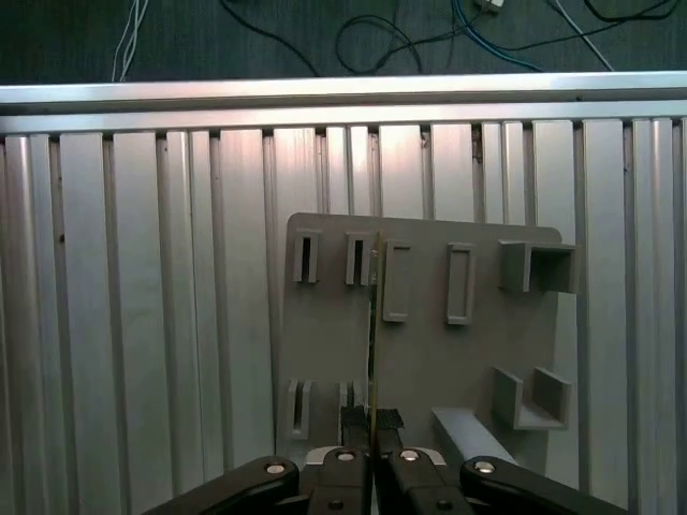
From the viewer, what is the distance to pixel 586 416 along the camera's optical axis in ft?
1.086

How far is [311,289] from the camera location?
314 millimetres

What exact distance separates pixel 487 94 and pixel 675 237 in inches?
7.41

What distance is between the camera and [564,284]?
292 mm

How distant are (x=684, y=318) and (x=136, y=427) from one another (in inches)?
17.09

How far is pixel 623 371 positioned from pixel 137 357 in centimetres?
37.5

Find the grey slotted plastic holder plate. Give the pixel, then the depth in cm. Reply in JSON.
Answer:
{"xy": [430, 359], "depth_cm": 31.9}

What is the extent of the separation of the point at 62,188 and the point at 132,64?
1.015 m

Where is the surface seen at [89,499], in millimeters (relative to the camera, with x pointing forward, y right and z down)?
(319, -191, 179)

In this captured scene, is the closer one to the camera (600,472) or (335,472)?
(335,472)

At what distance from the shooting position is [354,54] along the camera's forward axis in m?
1.153

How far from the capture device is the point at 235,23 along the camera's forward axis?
1.141 metres

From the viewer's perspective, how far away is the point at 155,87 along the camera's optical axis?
0.314m

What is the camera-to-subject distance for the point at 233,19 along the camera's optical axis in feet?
3.743

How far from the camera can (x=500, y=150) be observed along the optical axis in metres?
0.326

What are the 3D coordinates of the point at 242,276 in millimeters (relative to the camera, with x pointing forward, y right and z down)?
(321, -75, 9)

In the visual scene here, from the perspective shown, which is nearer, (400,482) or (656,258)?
(400,482)

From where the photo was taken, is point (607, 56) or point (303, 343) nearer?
point (303, 343)
